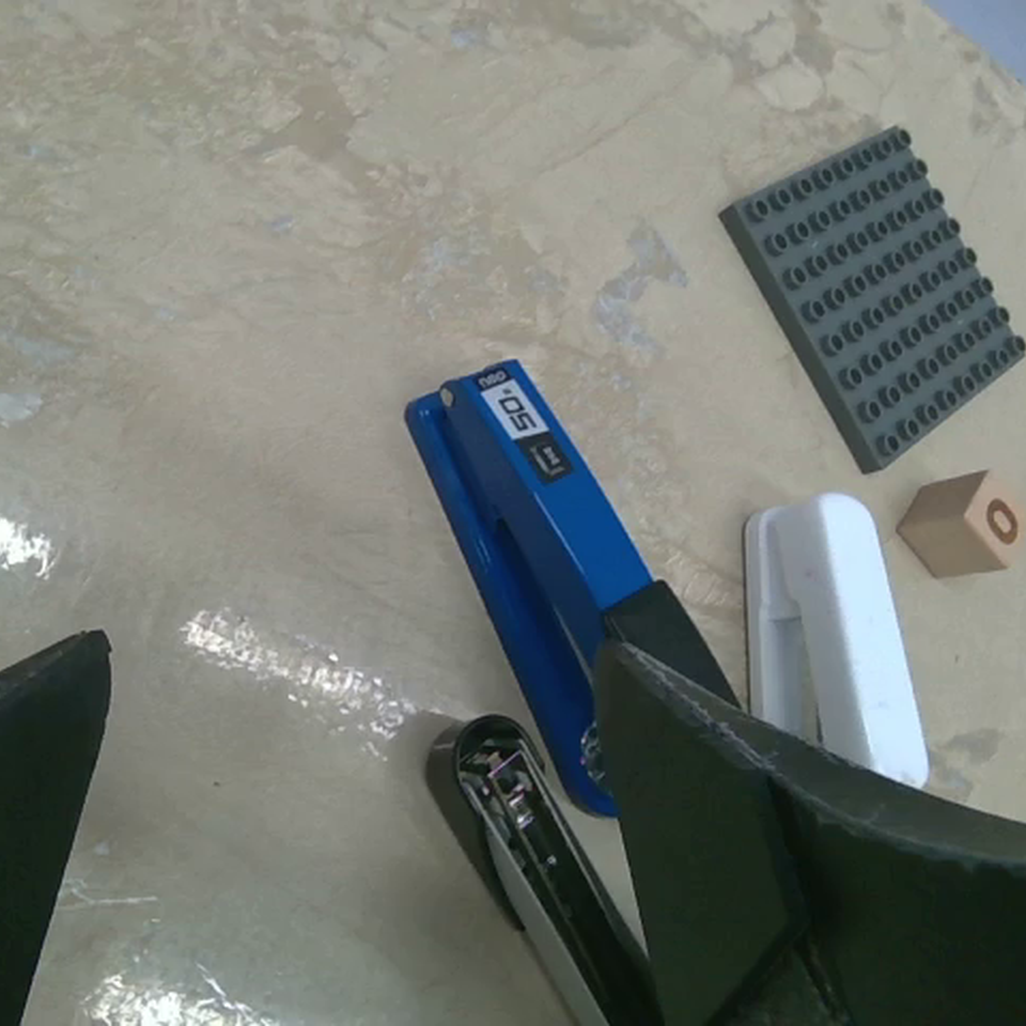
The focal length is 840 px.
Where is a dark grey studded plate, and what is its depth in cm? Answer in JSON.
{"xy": [888, 311], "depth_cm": 36.2}
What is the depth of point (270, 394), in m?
0.261
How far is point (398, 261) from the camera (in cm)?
28.7
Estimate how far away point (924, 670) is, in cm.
34.2
